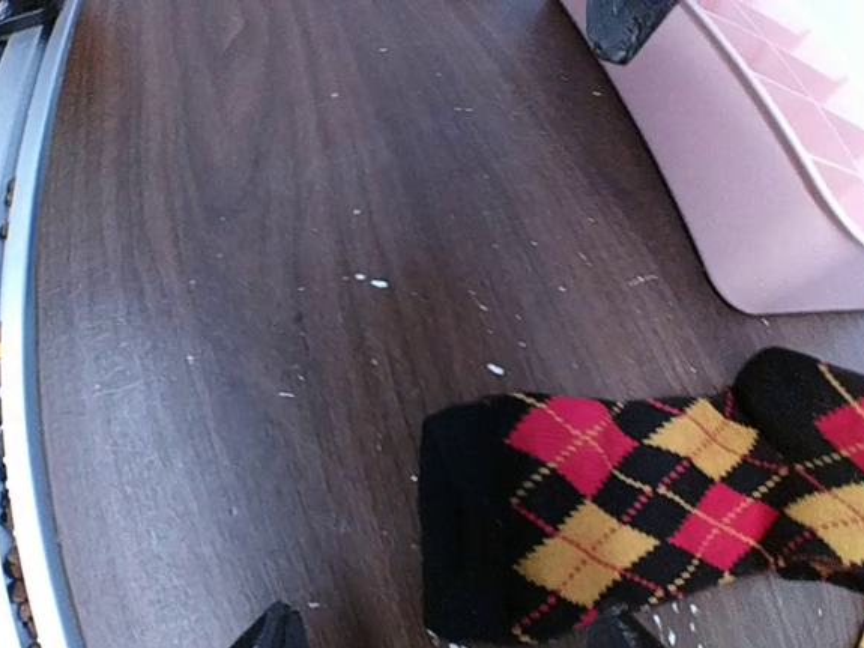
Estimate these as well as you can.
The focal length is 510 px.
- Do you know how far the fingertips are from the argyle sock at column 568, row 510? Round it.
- Distance is 7 centimetres.
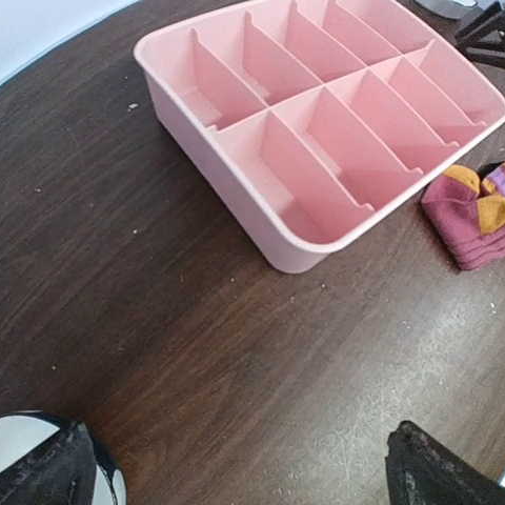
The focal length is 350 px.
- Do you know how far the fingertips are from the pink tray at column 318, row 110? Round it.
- Distance is 27 centimetres.
